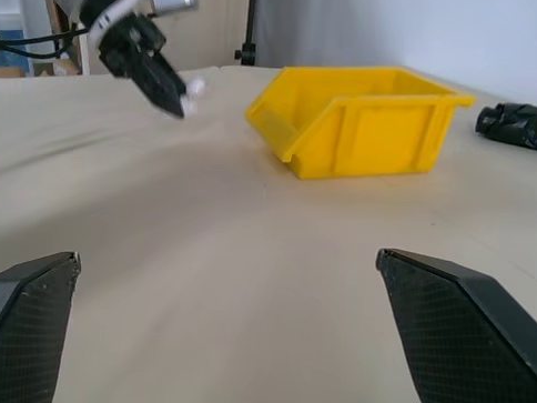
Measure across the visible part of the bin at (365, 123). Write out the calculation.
Physical size: about 18.9 cm
Opposite edges: (251, 123), (449, 123)
Apparent size = 449 - 251 = 198 px
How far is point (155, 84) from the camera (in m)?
0.39
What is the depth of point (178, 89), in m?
0.40
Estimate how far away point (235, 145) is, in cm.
47.7
